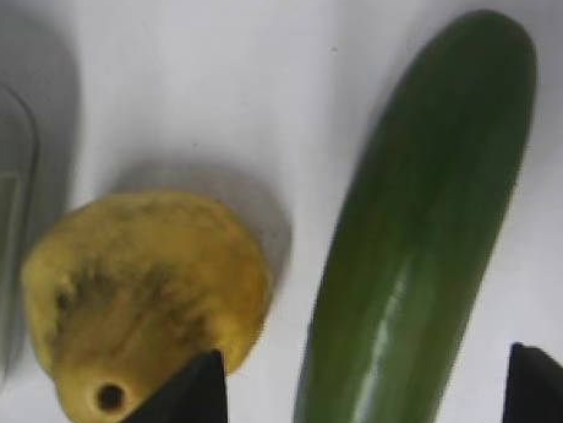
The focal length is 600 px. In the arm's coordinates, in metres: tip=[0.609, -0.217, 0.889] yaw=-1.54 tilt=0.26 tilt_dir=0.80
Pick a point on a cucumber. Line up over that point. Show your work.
Cucumber: at (416, 269)
Spot straight below the gripper: (395, 301)
Offset right in the image ≈ 0.005 m
Offset up in the image ≈ 0.010 m
Image right, in the arm's axes = (cos(yaw), sin(yaw)) = (cos(-1.54), sin(-1.54)) = (0.031, -1.000)
Image up, in the arm's axes = (-sin(yaw), cos(yaw)) = (1.000, 0.031)
Move = offset right * image right + offset up * image up = 0.005 * (0.031, -1.000) + 0.010 * (1.000, 0.031) = (0.010, -0.005) m
New position = tip + move = (0.609, -0.217) + (0.010, -0.005) = (0.619, -0.222) m
Distance to move = sqrt(0.010^2 + (-0.005)^2) = 0.011 m
Lined up before the move (within 0.02 m)? 0.011 < 0.02, so yes
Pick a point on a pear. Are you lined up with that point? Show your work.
Pear: at (148, 299)
Spot straight below the gripper: (395, 301)
Offset right in the image ≈ -0.064 m
Offset up in the image ≈ 0.005 m
Image right, in the arm's axes = (cos(yaw), sin(yaw)) = (cos(-1.54), sin(-1.54)) = (0.031, -1.000)
Image up, in the arm's axes = (-sin(yaw), cos(yaw)) = (1.000, 0.031)
Move = offset right * image right + offset up * image up = -0.064 * (0.031, -1.000) + 0.005 * (1.000, 0.031) = (0.003, 0.064) m
New position = tip + move = (0.609, -0.217) + (0.003, 0.064) = (0.612, -0.153) m
Distance to move = sqrt(0.003^2 + 0.064^2) = 0.064 m
Lined up (within 0.02 m)? 0.064 >= 0.02, so no
